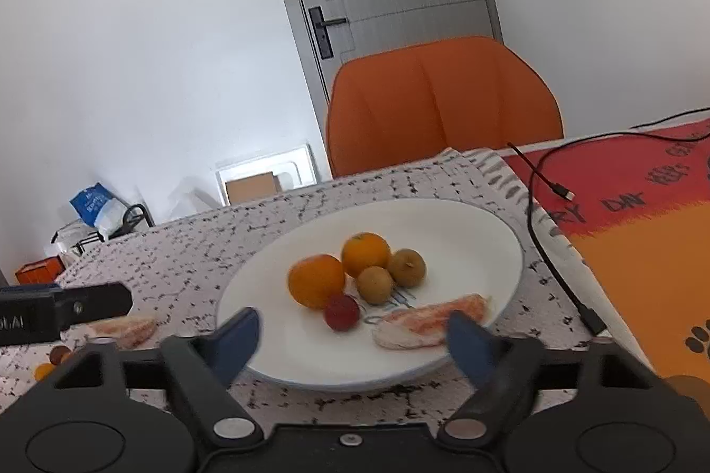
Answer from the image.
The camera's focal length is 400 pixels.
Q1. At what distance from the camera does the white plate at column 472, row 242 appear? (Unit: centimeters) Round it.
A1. It's roughly 27 centimeters from the lens.

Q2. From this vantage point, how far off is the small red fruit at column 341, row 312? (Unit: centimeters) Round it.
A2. Roughly 24 centimeters from the viewpoint.

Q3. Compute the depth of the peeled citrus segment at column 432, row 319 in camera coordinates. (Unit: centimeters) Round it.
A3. About 21 centimeters from the camera.

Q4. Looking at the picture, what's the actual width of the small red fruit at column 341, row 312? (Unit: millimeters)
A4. It measures about 24 millimeters.

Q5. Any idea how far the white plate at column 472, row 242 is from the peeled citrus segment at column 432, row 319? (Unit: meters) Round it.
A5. ~0.09 meters

